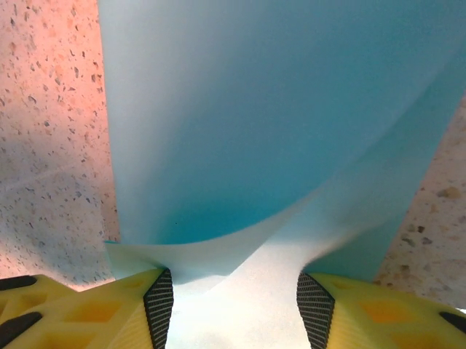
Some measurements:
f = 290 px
Question: Up or down, and how much, to bring the fingers in line with the light-blue paper sheet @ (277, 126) in the wrist camera picture?
Answer: up 5.1 cm

